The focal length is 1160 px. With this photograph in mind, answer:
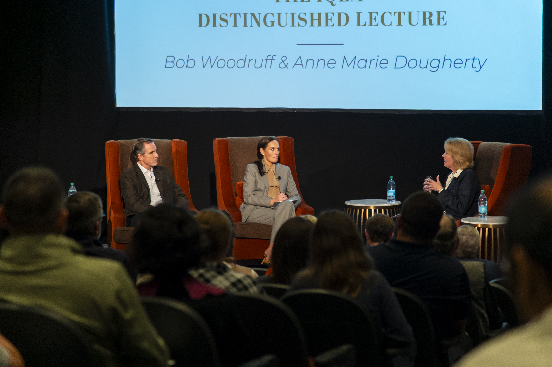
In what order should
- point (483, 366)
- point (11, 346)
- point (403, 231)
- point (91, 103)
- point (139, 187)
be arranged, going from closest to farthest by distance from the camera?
point (483, 366)
point (11, 346)
point (403, 231)
point (139, 187)
point (91, 103)

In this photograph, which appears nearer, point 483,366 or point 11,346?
point 483,366

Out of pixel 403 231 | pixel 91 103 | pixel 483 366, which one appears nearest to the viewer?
pixel 483 366

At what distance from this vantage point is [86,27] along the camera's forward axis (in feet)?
36.6

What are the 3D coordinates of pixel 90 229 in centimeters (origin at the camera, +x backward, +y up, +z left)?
(-436, -17, 70)

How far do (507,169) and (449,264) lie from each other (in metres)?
5.60

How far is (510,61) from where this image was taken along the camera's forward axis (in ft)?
35.8

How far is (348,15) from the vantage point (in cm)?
1106

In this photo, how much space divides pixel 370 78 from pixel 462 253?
19.6 ft

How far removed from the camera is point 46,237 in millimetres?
2379

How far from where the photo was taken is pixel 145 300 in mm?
2502

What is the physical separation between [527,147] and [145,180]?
3.17m

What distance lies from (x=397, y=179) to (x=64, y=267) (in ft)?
31.1

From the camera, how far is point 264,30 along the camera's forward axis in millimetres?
11258

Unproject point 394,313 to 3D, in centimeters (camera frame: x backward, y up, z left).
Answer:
(-350, -39, -36)

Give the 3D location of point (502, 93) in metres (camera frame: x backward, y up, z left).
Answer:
(-11.02, 0.85, -2.16)

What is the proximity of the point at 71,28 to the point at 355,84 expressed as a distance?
9.18 feet

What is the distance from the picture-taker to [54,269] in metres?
2.37

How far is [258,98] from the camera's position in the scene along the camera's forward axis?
37.4 feet

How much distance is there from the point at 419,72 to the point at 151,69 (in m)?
2.64

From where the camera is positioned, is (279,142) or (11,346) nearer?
(11,346)

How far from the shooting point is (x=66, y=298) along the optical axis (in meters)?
2.36

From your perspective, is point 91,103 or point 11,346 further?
point 91,103
